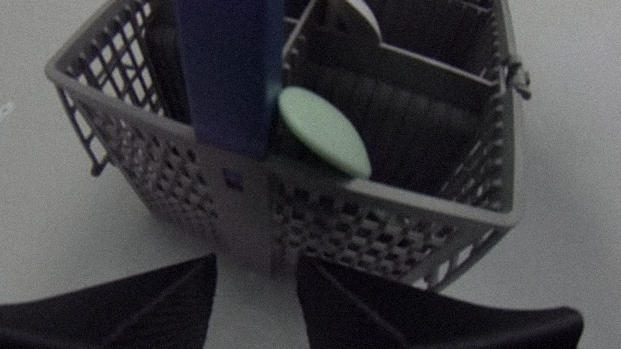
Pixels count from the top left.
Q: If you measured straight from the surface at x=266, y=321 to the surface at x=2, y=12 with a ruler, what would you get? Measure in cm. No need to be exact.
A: 44
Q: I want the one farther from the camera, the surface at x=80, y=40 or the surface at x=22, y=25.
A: surface at x=22, y=25
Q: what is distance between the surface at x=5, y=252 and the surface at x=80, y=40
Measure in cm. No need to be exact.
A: 16
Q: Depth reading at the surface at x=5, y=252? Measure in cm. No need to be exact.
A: 17
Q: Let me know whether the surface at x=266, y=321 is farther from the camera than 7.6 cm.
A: yes
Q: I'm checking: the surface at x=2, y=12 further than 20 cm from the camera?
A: yes
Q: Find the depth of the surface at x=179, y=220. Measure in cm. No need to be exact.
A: 18
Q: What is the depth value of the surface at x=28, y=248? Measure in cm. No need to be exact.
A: 18
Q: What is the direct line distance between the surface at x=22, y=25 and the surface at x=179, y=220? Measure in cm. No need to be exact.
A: 31
